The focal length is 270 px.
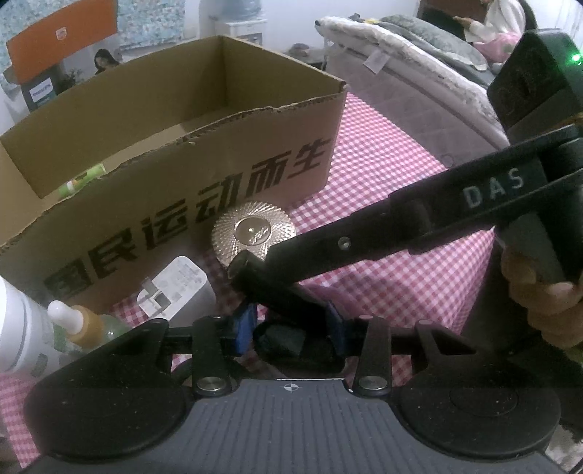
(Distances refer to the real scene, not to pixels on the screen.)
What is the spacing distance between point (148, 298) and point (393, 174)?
0.888 ft

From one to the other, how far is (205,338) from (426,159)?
338 mm

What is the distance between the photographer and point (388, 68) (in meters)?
0.544

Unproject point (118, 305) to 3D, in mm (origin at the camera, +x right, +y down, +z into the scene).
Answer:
(-139, 51, 182)

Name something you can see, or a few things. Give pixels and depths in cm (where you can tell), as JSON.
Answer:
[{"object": "pink checked cloth", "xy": [379, 164], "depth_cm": 29.8}, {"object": "white charger", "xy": [175, 288], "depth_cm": 14.9}, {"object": "green dropper bottle", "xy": [84, 325], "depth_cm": 9.9}, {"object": "green tube", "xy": [84, 179]}, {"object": "gold ridged jar lid", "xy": [251, 233], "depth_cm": 17.9}, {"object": "orange box", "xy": [62, 37]}]

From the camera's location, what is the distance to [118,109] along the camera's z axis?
0.826 ft

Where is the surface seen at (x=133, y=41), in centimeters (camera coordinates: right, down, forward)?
(-96.7, -121.4, 111.8)

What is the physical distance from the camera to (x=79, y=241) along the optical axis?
122 mm

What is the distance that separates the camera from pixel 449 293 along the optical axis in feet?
0.683

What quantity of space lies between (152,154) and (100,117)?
0.736ft

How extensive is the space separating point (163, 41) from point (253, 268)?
73.57 inches

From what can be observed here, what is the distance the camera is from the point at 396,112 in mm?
604

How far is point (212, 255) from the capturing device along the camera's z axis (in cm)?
21.6

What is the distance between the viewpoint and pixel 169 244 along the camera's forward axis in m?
0.180

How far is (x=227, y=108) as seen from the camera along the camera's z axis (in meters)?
0.346

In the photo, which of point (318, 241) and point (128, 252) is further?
point (128, 252)

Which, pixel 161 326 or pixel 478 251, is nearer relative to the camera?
pixel 161 326

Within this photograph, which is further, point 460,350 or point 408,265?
point 408,265
